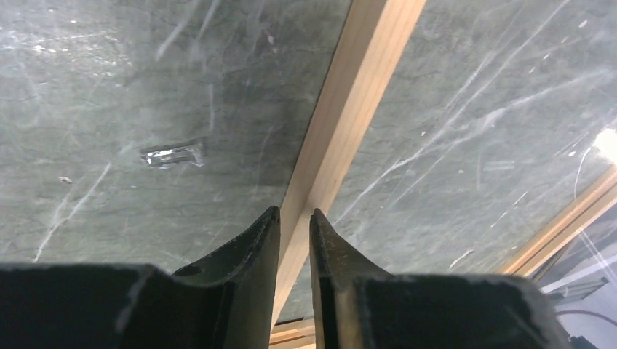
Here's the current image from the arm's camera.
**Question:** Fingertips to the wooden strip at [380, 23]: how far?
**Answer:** 8.8 cm

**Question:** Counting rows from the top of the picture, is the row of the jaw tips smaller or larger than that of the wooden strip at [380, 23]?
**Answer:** larger

